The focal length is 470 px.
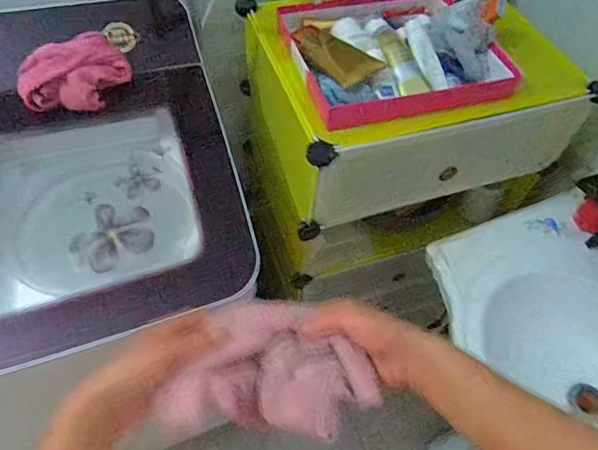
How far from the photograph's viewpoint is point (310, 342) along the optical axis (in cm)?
42.2

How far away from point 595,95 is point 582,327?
372 mm

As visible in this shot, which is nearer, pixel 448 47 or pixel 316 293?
pixel 448 47

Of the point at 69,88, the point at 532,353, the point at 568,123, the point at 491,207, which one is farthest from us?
the point at 491,207

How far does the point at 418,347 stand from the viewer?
411 mm

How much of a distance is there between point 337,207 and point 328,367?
1.979 feet

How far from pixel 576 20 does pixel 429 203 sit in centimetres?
41.0

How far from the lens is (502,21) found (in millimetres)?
836

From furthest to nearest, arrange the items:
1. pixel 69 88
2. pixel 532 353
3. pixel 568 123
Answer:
pixel 532 353 > pixel 568 123 > pixel 69 88

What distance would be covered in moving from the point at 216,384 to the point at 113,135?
483 mm

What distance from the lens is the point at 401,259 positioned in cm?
96.3

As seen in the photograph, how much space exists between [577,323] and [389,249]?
35.1cm

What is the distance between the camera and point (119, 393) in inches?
14.69

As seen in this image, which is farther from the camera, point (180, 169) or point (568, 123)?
point (568, 123)

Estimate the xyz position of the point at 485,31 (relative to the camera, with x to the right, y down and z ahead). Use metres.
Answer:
(0.285, -0.297, 0.712)

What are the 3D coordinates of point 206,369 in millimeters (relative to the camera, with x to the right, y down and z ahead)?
(-77, 120, 395)

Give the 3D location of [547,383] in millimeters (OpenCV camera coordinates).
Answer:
(424, 270, 810)

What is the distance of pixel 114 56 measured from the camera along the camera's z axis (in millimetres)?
648

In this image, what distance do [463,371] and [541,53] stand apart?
0.628 m

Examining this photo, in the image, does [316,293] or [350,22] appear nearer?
[350,22]

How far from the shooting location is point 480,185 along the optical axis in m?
0.897

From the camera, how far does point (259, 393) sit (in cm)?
41.9

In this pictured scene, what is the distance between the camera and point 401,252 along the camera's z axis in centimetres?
96.7
